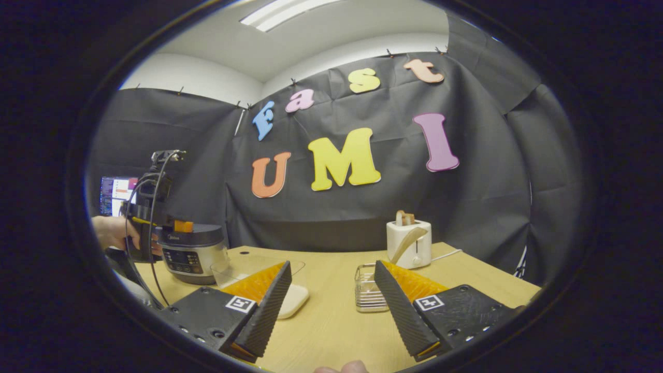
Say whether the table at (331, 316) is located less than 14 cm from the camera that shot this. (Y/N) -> N
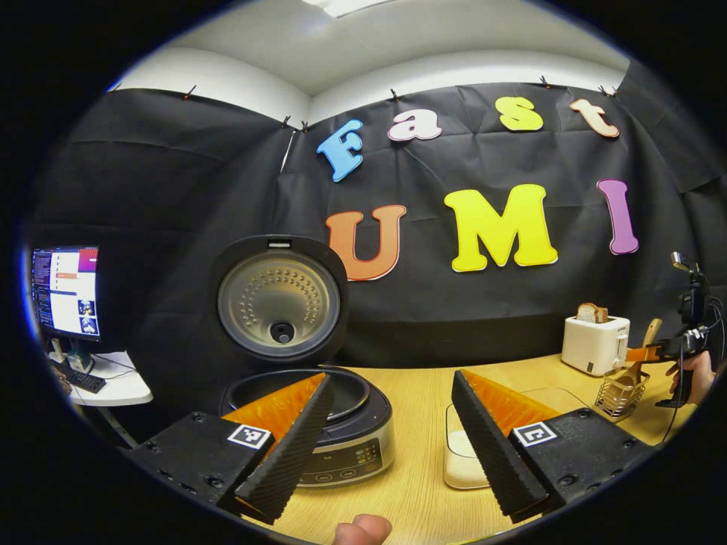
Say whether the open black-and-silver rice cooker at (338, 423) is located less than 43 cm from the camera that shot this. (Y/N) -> Y
